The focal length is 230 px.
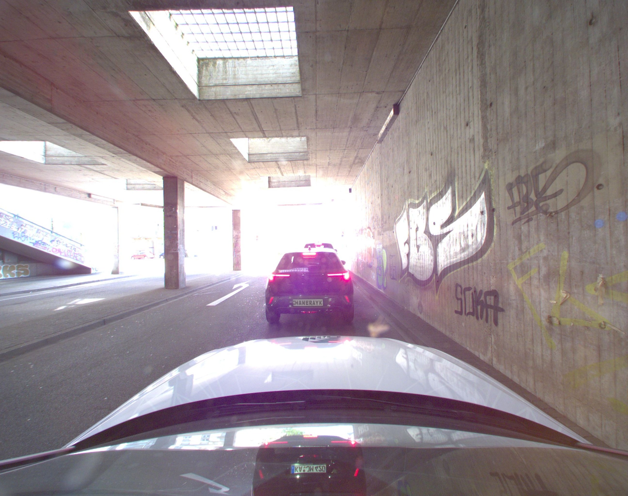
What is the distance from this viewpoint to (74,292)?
9244 millimetres

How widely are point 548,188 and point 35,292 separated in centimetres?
1604

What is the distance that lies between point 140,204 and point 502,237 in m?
20.4

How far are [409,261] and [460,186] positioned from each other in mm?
2240

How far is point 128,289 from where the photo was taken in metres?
9.32

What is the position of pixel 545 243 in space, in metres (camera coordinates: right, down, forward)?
(2.05, -0.03, 2.12)

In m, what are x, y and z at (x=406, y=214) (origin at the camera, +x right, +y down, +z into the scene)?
(2.02, -0.73, 5.40)

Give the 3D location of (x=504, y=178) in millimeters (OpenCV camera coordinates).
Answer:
(2029, -737, 2569)

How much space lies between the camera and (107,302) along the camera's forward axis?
652 centimetres

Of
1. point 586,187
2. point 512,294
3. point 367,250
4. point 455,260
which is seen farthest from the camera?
point 367,250

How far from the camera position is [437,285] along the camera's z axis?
4004mm

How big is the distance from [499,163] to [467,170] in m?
0.56

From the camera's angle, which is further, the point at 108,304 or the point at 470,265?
the point at 108,304

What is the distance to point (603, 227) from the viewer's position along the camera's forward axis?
169 cm

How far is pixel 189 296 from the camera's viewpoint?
7.47 metres

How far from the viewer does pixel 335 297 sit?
461 centimetres

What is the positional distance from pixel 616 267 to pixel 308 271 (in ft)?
11.7

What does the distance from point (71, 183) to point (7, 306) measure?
7.19 m

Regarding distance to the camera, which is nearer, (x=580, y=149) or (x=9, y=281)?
(x=580, y=149)

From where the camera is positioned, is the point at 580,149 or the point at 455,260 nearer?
the point at 580,149

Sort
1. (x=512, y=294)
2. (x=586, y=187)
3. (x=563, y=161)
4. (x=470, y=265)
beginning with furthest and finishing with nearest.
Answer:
1. (x=470, y=265)
2. (x=512, y=294)
3. (x=563, y=161)
4. (x=586, y=187)

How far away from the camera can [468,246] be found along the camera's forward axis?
3.17 metres

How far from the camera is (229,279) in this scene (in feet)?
38.4
